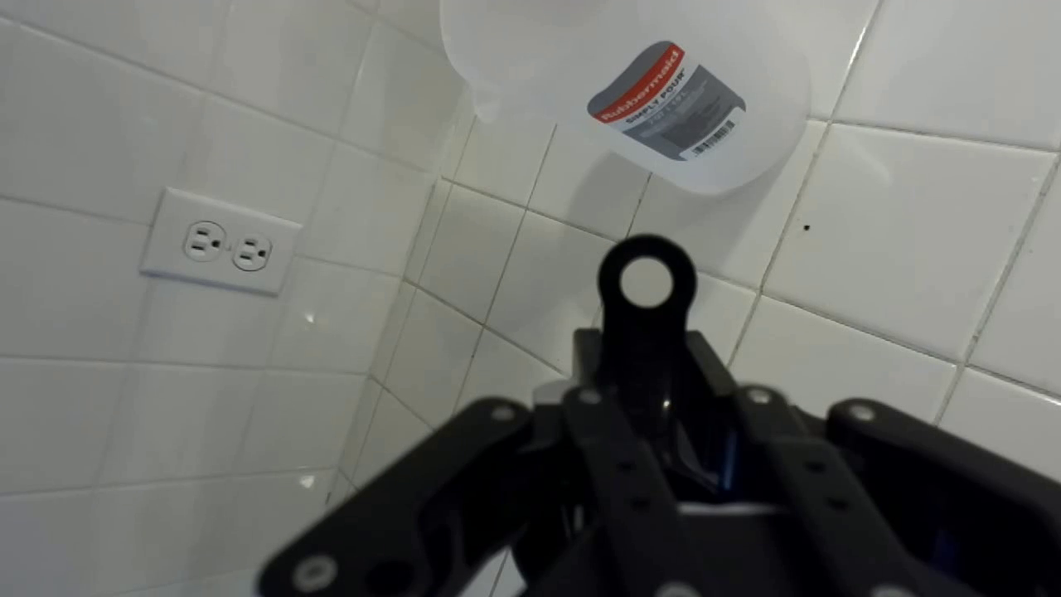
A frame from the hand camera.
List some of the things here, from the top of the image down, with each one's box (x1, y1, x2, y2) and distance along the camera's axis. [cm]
1. white plastic pitcher: [441, 0, 810, 194]; 30.4 cm
2. white electrical outlet: [141, 189, 302, 294]; 48.9 cm

